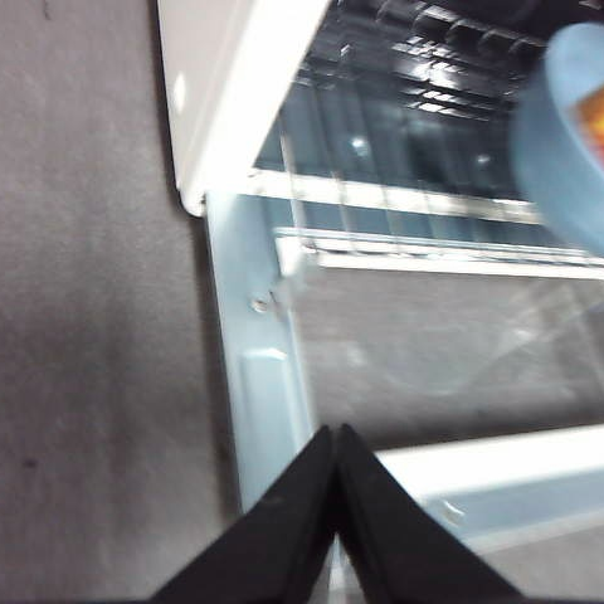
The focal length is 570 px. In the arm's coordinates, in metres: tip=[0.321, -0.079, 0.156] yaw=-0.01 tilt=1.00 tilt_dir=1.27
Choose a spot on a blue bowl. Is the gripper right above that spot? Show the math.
Blue bowl: pixel (588, 206)
Spot straight below the gripper: (204, 551)
Error right in the picture ≈ 0.122 m
Error up in the picture ≈ 0.123 m
Picture right, in the arm's axes = (cos(yaw), sin(yaw)) = (cos(-0.01), sin(-0.01)) = (1.000, -0.010)
Picture up, in the arm's axes = (-sin(yaw), cos(yaw)) = (0.010, 1.000)
Move = error right × picture right + error up × picture up = 0.122 × (1.000, -0.010) + 0.123 × (0.010, 1.000) = (0.123, 0.122) m
Target = tip + move = (0.321, -0.079) + (0.123, 0.122) = (0.444, 0.043) m
Length of the move = √(0.123² + 0.122²) = 0.173 m
Lined up (within 0.02 m)? 0.173 ≥ 0.02, so no
